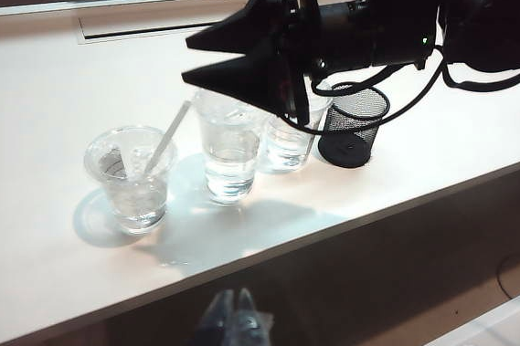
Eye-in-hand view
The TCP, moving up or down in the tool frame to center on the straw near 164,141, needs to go 0.139 meters down.
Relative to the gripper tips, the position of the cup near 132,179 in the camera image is higher.
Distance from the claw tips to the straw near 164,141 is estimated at 0.378 meters.
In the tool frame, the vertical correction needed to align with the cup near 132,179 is 0.162 meters down.
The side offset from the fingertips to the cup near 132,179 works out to 0.142 meters left.
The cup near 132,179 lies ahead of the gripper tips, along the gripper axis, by 0.291 meters.
